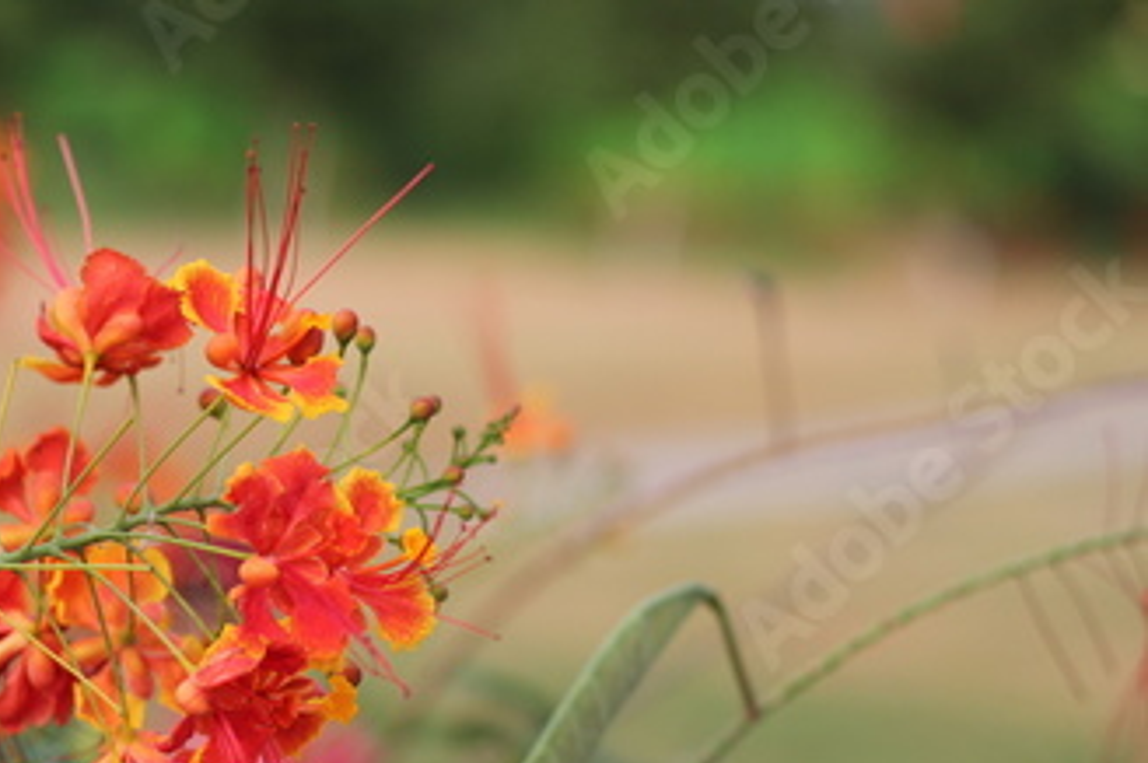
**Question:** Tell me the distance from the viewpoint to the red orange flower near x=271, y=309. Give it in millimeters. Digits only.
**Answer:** 795

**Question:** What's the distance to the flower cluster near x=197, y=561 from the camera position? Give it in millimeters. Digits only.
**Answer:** 771

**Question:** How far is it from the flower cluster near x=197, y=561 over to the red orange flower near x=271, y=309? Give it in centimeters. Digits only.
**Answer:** 6.1

